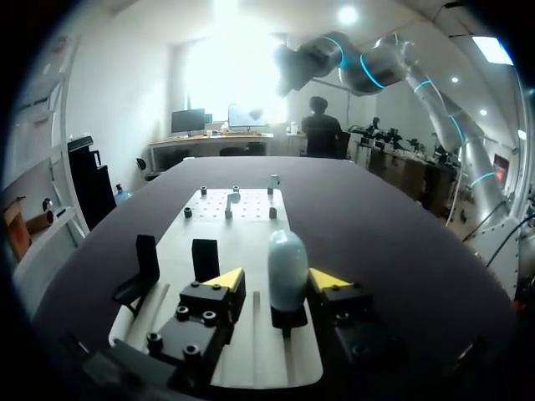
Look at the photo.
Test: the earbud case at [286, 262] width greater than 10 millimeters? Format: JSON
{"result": true}
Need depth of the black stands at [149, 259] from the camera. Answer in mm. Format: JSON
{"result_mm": 119}
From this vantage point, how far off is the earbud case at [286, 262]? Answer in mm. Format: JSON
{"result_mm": 91}
